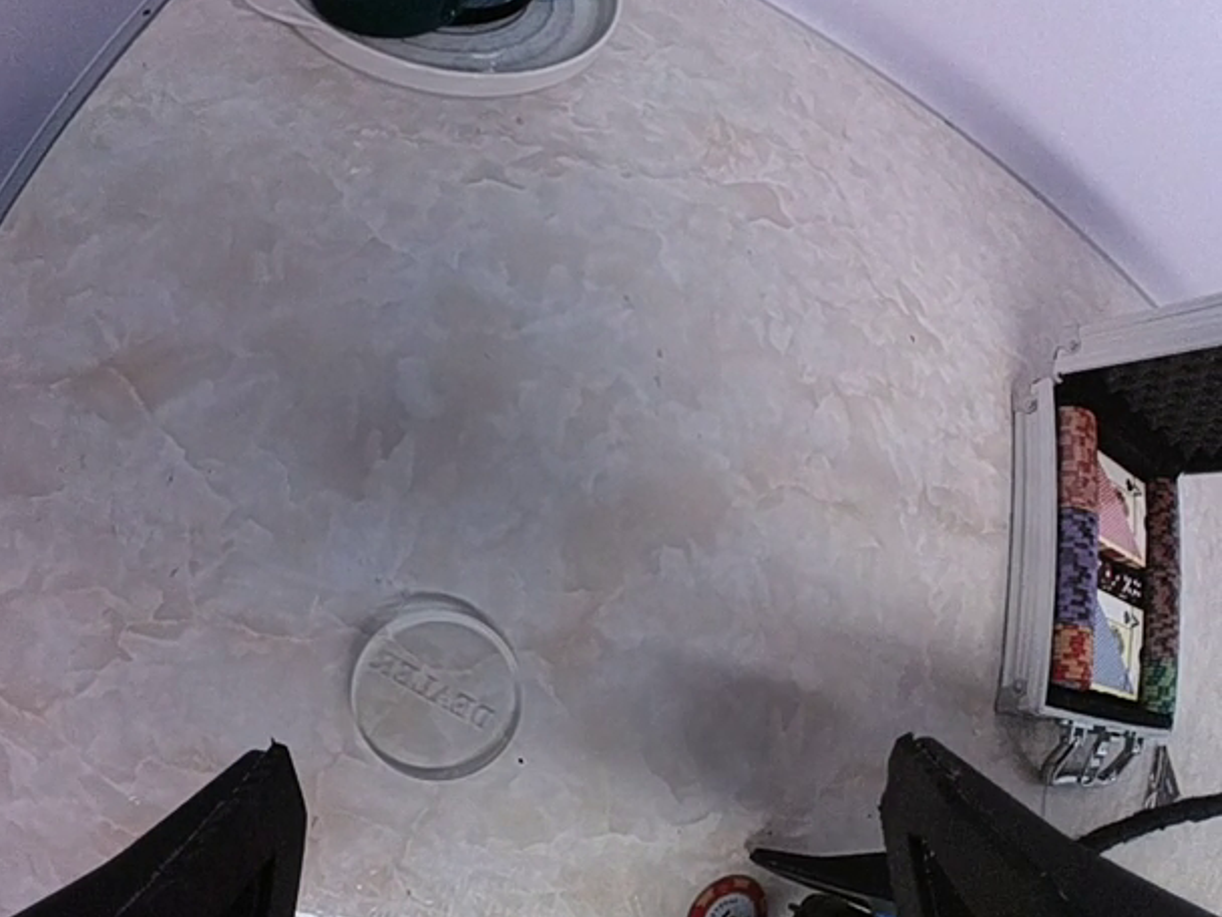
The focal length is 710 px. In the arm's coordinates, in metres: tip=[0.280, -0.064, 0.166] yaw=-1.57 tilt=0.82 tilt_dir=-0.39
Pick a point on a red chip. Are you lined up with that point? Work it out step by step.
Red chip: pixel (742, 891)
Spot straight below the gripper: (421, 709)
Error right in the picture ~ 0.135 m
Error up in the picture ~ -0.091 m
Picture right, in the arm's axes = (cos(yaw), sin(yaw)) = (cos(-1.57), sin(-1.57)) = (0.001, -1.000)
Picture up, in the arm's axes = (-sin(yaw), cos(yaw)) = (1.000, 0.001)
Move = error right * picture right + error up * picture up = 0.135 * (0.001, -1.000) + (-0.091) * (1.000, 0.001) = (-0.091, -0.135) m
Goal = tip + move = (0.280, -0.064) + (-0.091, -0.135) = (0.189, -0.199) m
Length of the move = sqrt((-0.091)**2 + (-0.135)**2) = 0.163 m
Lined up (within 0.02 m)? 0.163 >= 0.02, so no
